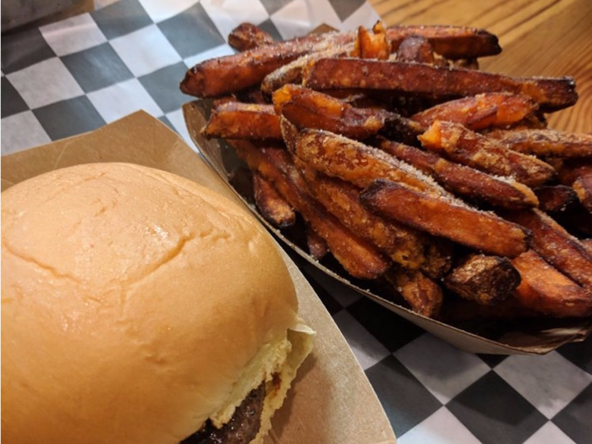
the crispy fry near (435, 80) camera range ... 283 mm
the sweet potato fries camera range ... 268 mm
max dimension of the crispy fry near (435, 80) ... 91 mm
